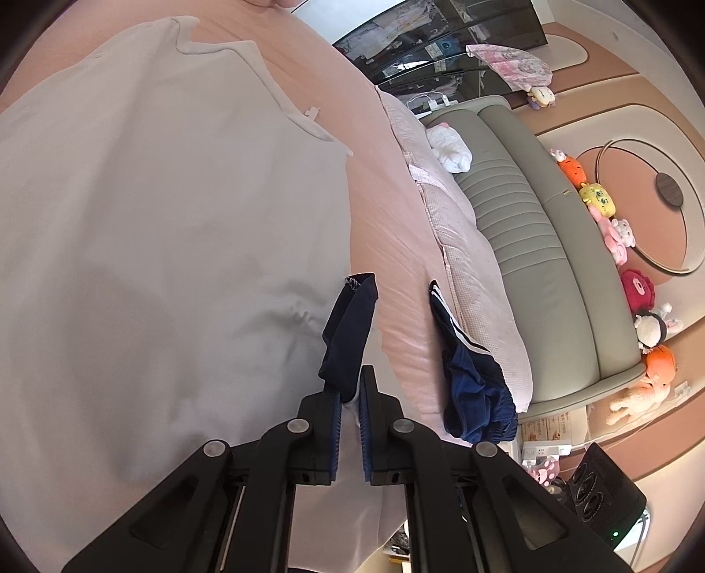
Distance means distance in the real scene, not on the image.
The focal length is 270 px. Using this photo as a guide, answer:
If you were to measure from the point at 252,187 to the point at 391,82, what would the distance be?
2125mm

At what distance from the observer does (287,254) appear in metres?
0.179

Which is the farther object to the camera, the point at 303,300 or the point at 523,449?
the point at 523,449

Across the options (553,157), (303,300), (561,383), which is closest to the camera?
(303,300)

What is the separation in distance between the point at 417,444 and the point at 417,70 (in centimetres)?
230.0

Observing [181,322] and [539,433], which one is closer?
[181,322]

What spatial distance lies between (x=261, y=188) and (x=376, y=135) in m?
0.546

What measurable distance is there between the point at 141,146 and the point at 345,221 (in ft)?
0.619

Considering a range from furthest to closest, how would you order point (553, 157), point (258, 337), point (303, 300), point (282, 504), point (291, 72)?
point (553, 157)
point (291, 72)
point (303, 300)
point (258, 337)
point (282, 504)

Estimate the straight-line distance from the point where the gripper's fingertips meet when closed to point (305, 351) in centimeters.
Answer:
3.6

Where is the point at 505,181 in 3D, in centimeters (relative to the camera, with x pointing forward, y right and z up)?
(93.3, 66.3, 50.0)

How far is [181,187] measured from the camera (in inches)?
5.14

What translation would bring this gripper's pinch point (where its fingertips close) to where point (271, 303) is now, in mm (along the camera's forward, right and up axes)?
(22, -45, 33)

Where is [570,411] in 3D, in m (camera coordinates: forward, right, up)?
(0.635, 0.753, -0.380)

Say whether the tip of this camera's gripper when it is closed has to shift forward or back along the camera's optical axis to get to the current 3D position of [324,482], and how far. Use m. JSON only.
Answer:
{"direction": "back", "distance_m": 0.064}

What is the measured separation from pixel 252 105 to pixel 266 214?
136 millimetres

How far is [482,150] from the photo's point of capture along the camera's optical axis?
3.334 feet

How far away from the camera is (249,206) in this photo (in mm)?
168

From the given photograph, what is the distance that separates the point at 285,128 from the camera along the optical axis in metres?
0.240

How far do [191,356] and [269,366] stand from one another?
4.2 cm

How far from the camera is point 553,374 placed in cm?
68.0

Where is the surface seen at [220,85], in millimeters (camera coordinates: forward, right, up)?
(169, -118, 196)

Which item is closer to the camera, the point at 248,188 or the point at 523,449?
the point at 248,188

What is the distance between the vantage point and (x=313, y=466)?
68 millimetres

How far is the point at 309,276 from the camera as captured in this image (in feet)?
0.610

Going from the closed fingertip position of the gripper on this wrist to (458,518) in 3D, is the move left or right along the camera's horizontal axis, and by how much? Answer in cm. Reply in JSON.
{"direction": "right", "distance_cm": 2.4}

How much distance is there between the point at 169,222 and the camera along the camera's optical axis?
0.388ft
